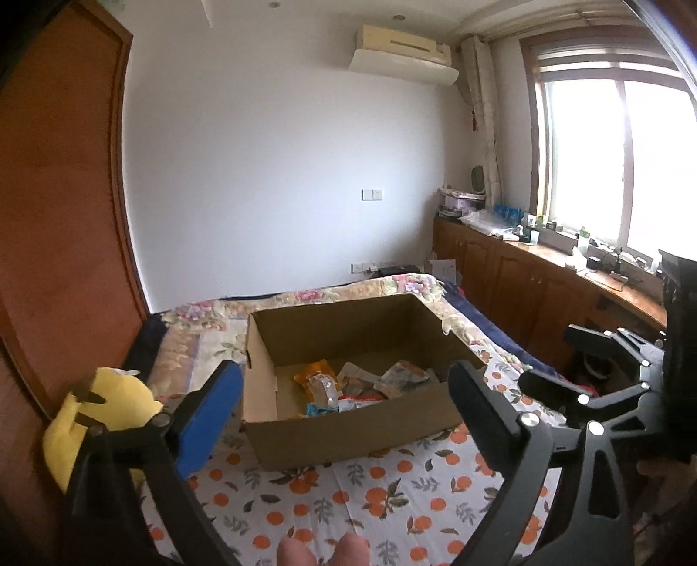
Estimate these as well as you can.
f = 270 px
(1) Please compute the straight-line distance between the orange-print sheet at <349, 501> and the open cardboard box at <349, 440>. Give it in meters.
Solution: 0.086 m.
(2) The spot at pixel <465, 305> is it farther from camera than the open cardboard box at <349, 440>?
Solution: Yes.
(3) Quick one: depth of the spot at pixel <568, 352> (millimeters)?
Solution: 1058 mm.
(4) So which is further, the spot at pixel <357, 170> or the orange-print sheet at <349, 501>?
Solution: The spot at pixel <357, 170>.
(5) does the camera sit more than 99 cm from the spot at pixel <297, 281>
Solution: Yes.
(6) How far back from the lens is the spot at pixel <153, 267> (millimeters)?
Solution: 1746 mm.
